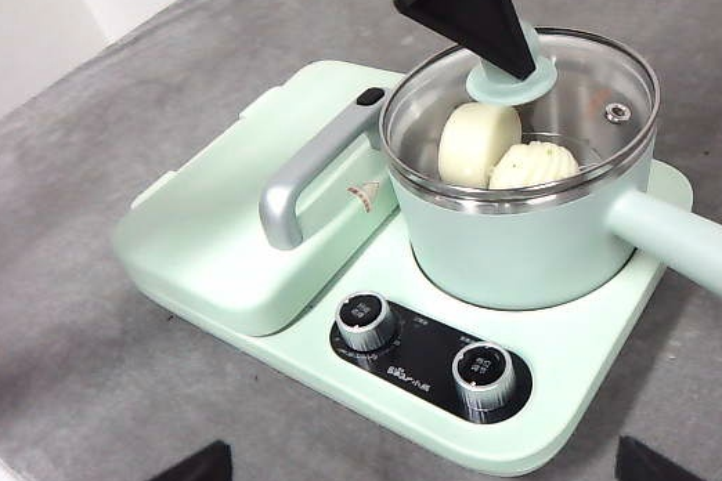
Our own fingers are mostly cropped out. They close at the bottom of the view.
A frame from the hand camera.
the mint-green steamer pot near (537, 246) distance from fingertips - 23.0 centimetres
